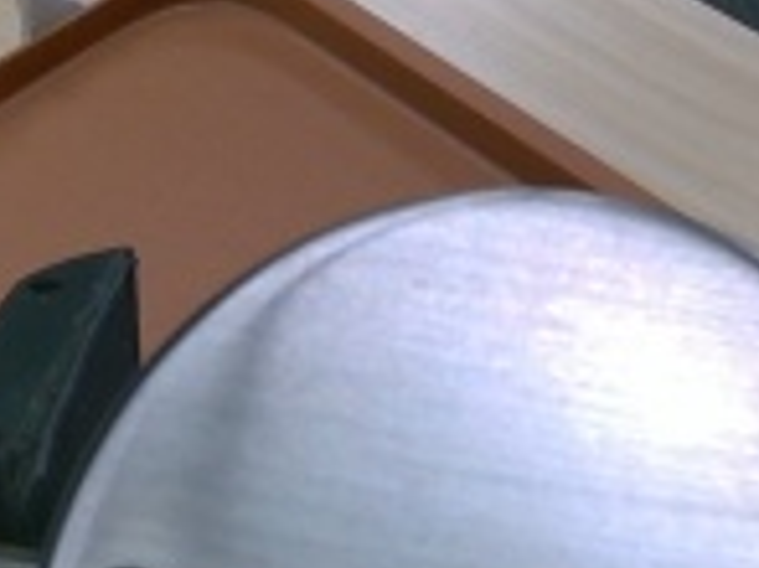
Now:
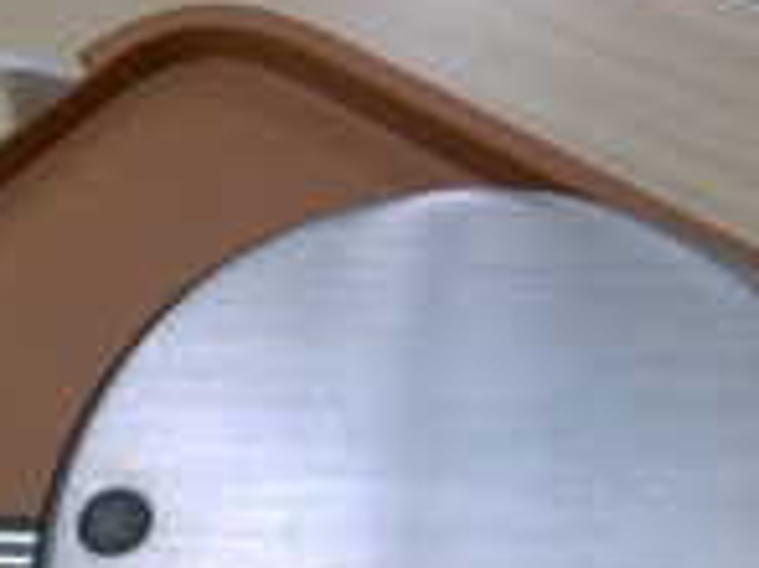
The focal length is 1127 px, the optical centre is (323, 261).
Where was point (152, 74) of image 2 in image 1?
[160, 9]
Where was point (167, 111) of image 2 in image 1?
[172, 45]
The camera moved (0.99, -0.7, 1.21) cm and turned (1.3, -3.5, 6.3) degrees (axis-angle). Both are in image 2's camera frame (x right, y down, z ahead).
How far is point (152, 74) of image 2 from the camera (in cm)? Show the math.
In image 1: (160, 9)
Lens distortion: small
With the camera's turn undone = (160, 9) rotated by (-1.3, 3.5, -6.3) degrees = (205, 53)
Disparity in x = 205 − 152 = 53 px
Pixels from centre = 205 − 323 = -118 px
Depth = (focal length × move right − pixels from centre × move ahead) ÷ disparity = (1127 × 0.99 − (-118) × 1.21) ÷ 53 = (1115.73 − (-142.78)) ÷ 53 = 1258.51 ÷ 53 = 23.7 cm
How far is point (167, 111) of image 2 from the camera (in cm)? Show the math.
In image 1: (172, 45)
Lens distortion: small
With the camera's turn undone = (172, 45) rotated by (-1.3, 3.5, -6.3) degrees = (221, 87)
Disparity in x = 221 − 167 = 54 px
Pixels from centre = 221 − 323 = -102 px
Depth = (focal length × move right − pixels from centre × move ahead) ÷ disparity = (1127 × 0.99 − (-102) × 1.21) ÷ 54 = (1115.73 − (-123.42)) ÷ 54 = 1239.15 ÷ 54 = 22.9 cm
